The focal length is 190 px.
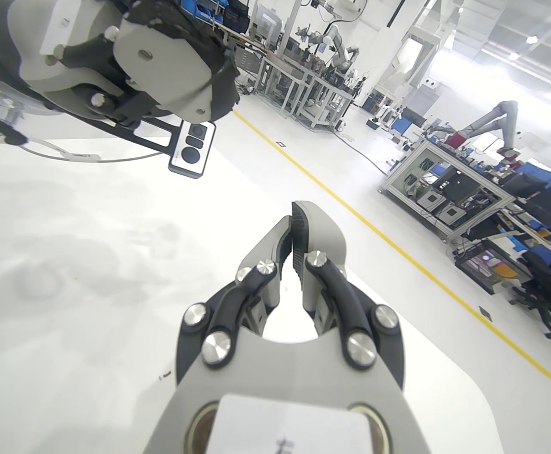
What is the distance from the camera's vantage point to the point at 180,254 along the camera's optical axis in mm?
335

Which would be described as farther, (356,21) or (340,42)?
(356,21)

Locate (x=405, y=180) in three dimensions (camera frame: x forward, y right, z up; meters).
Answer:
(2.853, 1.696, 0.473)

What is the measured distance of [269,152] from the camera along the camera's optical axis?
2.314 m

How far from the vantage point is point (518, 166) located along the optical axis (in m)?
2.480

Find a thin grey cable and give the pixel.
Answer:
[87, 157]

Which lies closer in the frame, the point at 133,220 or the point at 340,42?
the point at 133,220

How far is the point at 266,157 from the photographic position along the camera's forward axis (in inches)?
87.00

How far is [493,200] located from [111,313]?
3.573 m

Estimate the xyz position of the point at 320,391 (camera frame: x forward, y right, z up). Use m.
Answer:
(0.052, 0.008, -0.048)

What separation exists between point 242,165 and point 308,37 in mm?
2860

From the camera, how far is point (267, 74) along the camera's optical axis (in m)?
3.693

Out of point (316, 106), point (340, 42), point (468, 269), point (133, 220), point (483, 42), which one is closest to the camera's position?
point (133, 220)

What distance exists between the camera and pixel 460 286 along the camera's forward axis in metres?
2.106

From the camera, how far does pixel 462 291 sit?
6.721 feet

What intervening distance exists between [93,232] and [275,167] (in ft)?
6.316

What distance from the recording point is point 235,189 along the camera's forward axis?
53.1cm

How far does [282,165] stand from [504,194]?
105.35 inches
